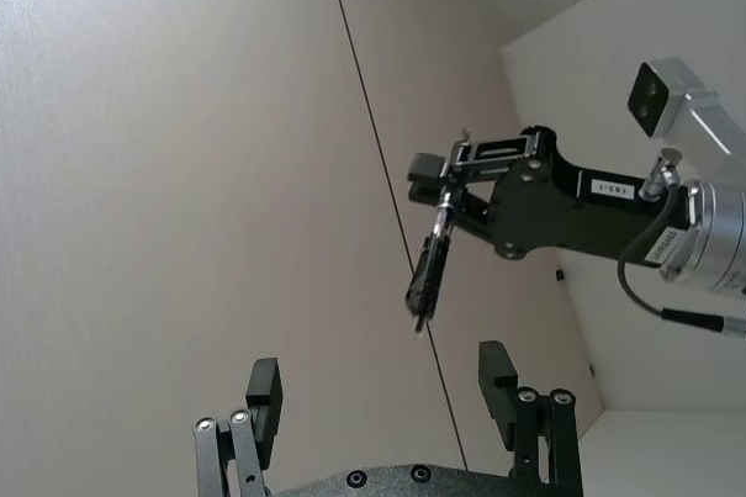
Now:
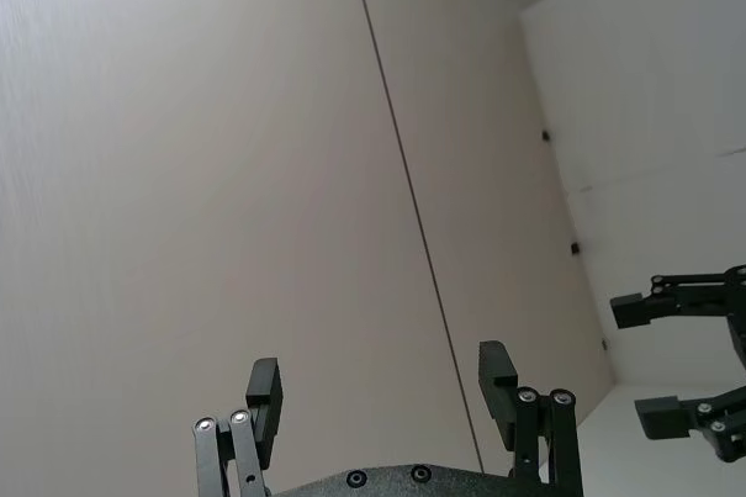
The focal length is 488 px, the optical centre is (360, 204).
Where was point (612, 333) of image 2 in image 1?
[599, 357]
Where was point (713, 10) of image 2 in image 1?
[680, 48]
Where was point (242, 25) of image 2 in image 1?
[237, 66]
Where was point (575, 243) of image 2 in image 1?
[560, 270]
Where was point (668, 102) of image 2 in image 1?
[644, 133]
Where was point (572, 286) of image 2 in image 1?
[559, 312]
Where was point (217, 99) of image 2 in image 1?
[213, 136]
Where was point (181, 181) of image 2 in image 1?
[179, 216]
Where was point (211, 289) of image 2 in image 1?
[207, 320]
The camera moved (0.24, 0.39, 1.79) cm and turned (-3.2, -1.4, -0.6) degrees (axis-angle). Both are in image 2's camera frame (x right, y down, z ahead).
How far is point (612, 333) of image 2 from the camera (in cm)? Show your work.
Same point in image 1: (599, 357)
Lens distortion: small
With the camera's turn undone = (599, 357) rotated by (3.2, 1.4, 0.6) degrees = (609, 332)
Parallax in x = 609 − 612 = -3 px, too small to triangulate
Depth ≈ 83.8 cm
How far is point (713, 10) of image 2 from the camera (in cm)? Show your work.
Same point in image 1: (680, 48)
Lens distortion: small
With the camera's turn undone = (680, 48) rotated by (3.2, 1.4, 0.6) degrees = (706, 18)
Parallax in y = 18 − 10 = 8 px, too small to triangulate
Depth ≈ 68.2 cm
